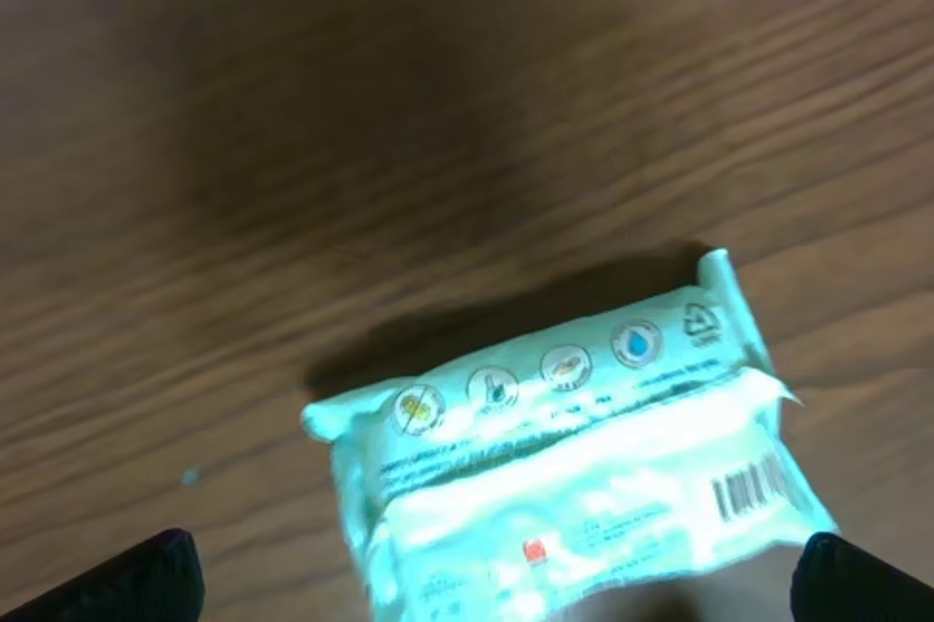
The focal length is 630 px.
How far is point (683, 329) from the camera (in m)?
0.16
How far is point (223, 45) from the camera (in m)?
0.16
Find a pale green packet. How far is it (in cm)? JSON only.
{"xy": [431, 432], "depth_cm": 15.2}
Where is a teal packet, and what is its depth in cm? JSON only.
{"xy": [567, 469], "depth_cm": 15.2}
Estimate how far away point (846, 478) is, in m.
0.19
